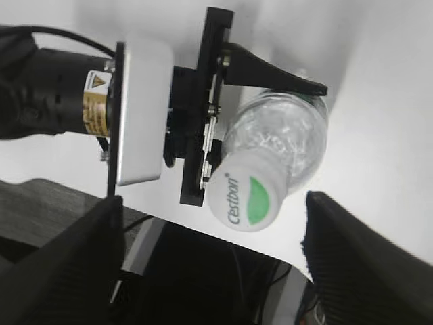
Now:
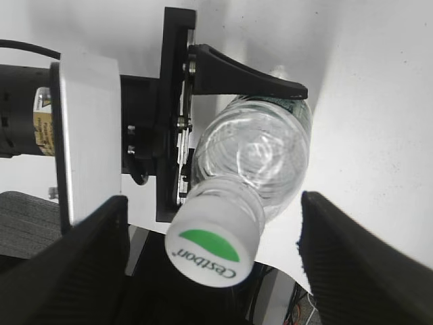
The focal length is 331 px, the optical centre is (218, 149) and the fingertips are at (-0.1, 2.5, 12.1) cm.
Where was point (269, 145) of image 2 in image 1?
[293, 129]
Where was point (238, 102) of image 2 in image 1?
[265, 94]
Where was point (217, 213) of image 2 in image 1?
[257, 163]
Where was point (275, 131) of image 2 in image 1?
[298, 118]
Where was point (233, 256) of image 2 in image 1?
[264, 202]
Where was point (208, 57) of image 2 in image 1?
[241, 52]
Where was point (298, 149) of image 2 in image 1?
[318, 135]
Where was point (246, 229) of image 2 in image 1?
[276, 181]
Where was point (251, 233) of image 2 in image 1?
[279, 184]
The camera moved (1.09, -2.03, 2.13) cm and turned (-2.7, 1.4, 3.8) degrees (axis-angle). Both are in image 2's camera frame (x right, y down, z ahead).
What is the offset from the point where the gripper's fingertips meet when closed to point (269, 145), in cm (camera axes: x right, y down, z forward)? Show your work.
Match in image 1: (293, 129)
Lens distortion: small
Corrected for the turn = (293, 129) rotated by (2.7, -1.4, -3.8) degrees = (283, 109)
Parallax in y = 109 - 145 = -36 px
Pixels from centre = 109 - 149 = -40 px
Depth = (focal length * move down - pixels from centre * move ahead) / parallax = (331 * (-2.03) - (-40) * 2.13) / (-36) = (-671.93 - (-85.2)) / (-36) = -586.73 / (-36) = 16.3 cm
Right of the camera = (x - centre x) * depth / focal length = (269 - 218) * 16.3 / 331 = 2.5 cm
Down from the camera = (y - centre y) * depth / focal length = (145 - 149) * 16.3 / 331 = -0.2 cm
Offset = (right, down, depth) - fingertips = (2.5, -0.2, 16.3) - (-0.1, 2.5, 12.1) = (2.6, -2.7, 4.2) cm
Would the fingertips close on that exact spot? no
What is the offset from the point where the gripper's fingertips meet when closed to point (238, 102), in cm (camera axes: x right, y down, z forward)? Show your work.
Match in image 1: (265, 94)
Lens distortion: small
Corrected for the turn = (265, 94) rotated by (2.7, -1.4, -3.8) degrees = (253, 75)
Parallax in y = 75 - 102 = -27 px
Pixels from centre = 75 - 149 = -74 px
Depth = (focal length * move down - pixels from centre * move ahead) / parallax = (331 * (-2.03) - (-74) * 2.13) / (-27) = (-671.93 - (-157.62)) / (-27) = -514.31 / (-27) = 19.0 cm
Right of the camera = (x - centre x) * depth / focal length = (238 - 218) * 19.0 / 331 = 1.1 cm
Down from the camera = (y - centre y) * depth / focal length = (102 - 149) * 19.0 / 331 = -2.7 cm
Offset = (right, down, depth) - fingertips = (1.1, -2.7, 19.0) - (-0.1, 2.5, 12.1) = (1.2, -5.2, 6.9) cm
Would the fingertips close on that exact spot? no
